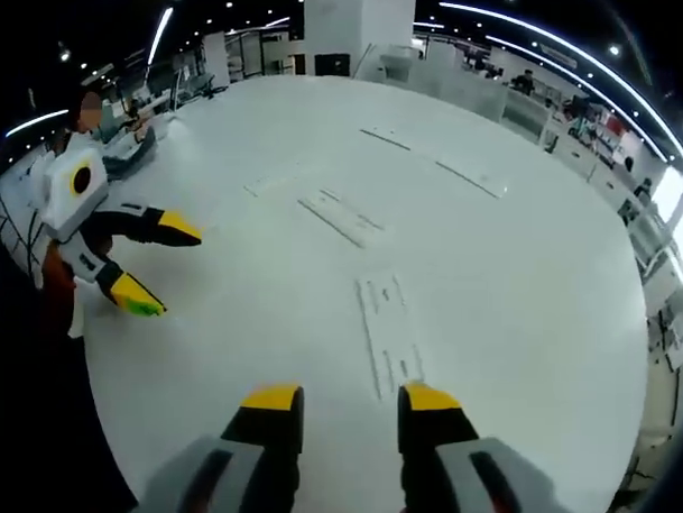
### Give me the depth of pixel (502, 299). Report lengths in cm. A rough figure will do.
18 cm

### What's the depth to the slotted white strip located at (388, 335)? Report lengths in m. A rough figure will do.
0.16 m

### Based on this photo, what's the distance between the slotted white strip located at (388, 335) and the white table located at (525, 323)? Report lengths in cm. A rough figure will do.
14 cm

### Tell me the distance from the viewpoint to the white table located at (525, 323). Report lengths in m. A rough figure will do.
0.16 m

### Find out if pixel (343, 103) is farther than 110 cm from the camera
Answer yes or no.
no

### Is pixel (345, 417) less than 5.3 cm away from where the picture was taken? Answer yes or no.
no

